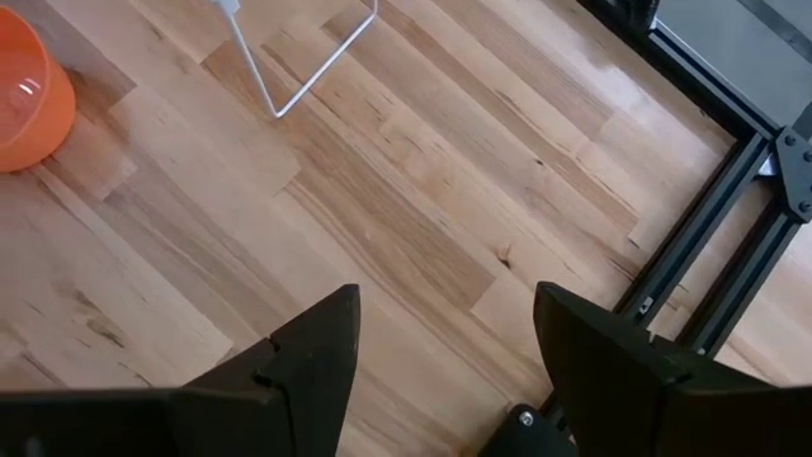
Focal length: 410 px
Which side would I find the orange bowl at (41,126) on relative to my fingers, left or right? Left.
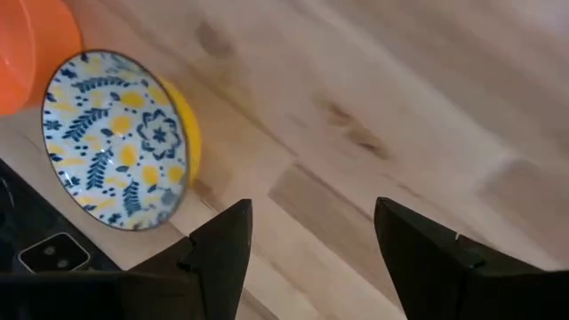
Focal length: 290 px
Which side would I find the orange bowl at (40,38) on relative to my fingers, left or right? Left.
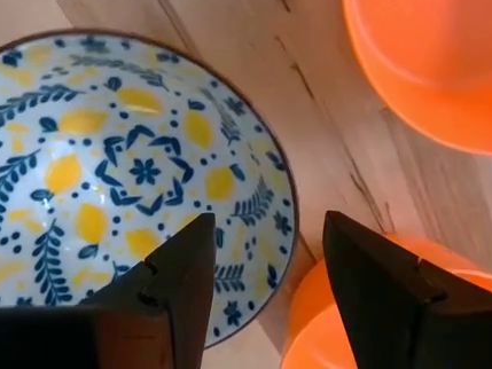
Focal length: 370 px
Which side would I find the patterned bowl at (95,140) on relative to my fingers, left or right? Left.
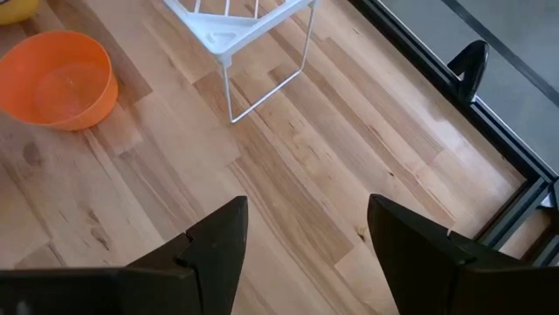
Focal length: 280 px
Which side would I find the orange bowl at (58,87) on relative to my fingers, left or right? Left.
